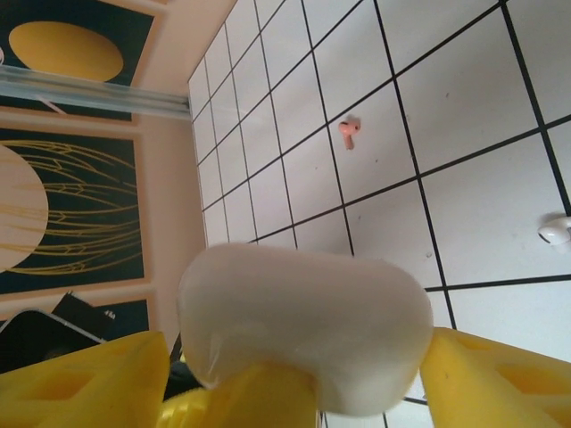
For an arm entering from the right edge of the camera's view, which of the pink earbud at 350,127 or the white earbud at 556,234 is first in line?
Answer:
the white earbud
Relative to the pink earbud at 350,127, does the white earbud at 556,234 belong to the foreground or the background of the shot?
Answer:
the foreground
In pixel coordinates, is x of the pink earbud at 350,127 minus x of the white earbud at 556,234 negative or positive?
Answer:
negative
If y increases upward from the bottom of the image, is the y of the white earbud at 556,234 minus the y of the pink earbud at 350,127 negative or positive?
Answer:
negative
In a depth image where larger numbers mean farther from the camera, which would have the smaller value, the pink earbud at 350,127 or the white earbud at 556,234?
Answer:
the white earbud
